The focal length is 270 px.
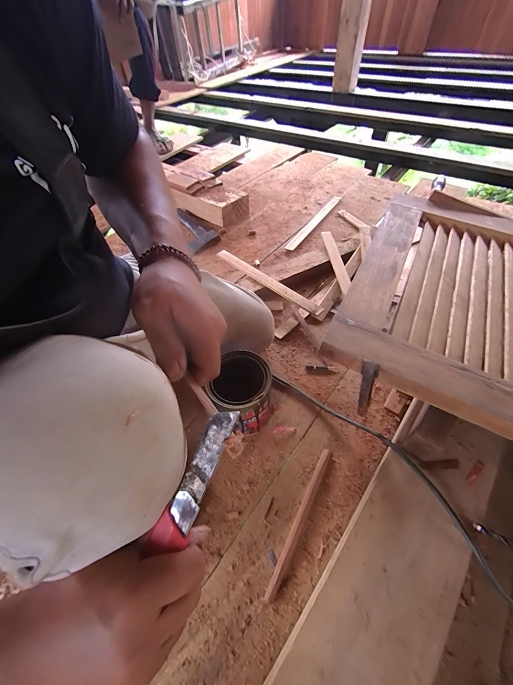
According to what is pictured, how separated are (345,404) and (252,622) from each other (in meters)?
0.36

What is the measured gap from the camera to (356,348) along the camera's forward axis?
38.4 centimetres

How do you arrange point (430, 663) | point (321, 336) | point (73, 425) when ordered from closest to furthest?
point (73, 425)
point (430, 663)
point (321, 336)

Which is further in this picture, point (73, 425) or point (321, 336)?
point (321, 336)

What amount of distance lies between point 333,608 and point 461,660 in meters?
0.19

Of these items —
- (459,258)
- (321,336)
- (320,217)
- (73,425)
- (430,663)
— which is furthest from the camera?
(320,217)

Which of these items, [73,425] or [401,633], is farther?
[401,633]

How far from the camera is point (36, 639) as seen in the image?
0.565 ft

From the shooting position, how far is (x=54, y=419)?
0.453 ft

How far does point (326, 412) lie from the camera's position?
0.54 meters

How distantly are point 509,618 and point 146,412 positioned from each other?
54.1 centimetres

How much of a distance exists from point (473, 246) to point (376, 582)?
60.4cm

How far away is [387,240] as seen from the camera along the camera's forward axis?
1.760ft

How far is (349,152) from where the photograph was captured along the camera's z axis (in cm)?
153.5

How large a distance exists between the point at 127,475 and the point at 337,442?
43.0 cm

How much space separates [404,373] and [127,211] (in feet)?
1.27

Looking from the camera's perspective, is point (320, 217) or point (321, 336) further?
point (320, 217)

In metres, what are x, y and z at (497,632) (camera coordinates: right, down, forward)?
(0.307, 0.370, 0.350)

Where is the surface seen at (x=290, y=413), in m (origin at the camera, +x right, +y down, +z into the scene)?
(0.066, 0.140, 0.542)

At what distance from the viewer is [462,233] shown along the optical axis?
23.05 inches

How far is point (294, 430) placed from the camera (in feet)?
1.70

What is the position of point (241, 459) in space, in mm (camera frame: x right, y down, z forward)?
(-28, 212, 498)

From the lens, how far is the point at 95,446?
141mm
